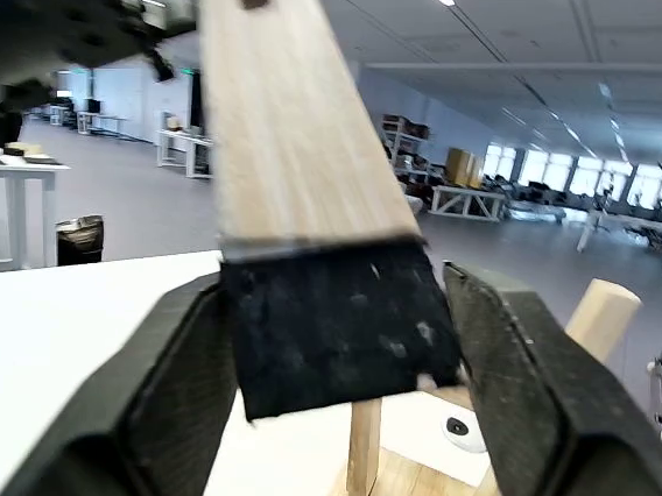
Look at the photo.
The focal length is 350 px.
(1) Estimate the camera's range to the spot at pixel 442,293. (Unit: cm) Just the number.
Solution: 8.5
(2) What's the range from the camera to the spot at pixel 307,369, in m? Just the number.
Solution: 0.079
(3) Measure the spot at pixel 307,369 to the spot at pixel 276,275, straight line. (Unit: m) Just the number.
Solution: 0.023
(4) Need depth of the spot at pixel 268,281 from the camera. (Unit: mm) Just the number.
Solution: 85
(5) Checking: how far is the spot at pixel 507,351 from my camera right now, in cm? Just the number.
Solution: 6.3
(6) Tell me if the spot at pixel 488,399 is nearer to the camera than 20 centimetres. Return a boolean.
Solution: true
